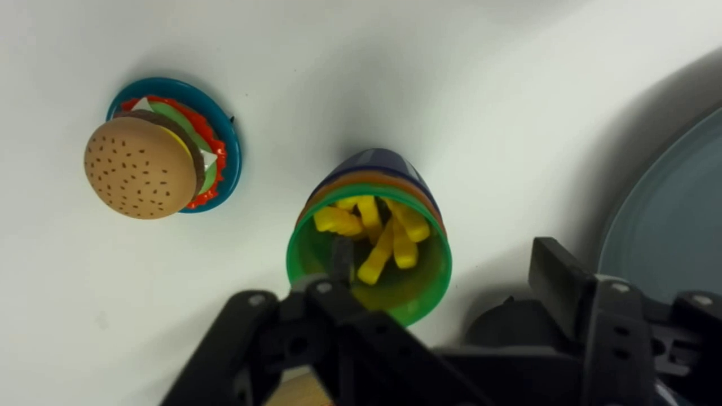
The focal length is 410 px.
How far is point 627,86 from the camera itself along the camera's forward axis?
10.09 inches

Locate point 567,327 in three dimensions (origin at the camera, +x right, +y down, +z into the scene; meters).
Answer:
(0.066, 0.040, 0.135)

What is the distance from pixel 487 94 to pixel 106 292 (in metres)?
0.353

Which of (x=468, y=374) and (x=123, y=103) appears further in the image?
(x=123, y=103)

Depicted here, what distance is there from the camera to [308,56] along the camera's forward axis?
0.867 ft

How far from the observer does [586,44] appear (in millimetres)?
248

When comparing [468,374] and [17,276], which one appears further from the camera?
[17,276]

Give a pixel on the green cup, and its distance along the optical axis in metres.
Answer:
[417, 288], 0.217 metres

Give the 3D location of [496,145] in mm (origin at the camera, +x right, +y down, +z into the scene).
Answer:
(90, -39, 278)

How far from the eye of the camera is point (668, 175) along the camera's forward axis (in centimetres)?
26.6

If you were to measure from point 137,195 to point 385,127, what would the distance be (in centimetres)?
15.9

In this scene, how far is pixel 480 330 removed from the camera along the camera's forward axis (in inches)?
11.94

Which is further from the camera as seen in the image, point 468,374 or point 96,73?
point 96,73

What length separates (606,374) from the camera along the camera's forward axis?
0.078 metres

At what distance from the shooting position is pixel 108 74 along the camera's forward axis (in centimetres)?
28.0

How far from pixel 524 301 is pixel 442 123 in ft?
0.484

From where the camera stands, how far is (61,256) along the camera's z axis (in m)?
0.351

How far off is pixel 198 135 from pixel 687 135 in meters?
0.299
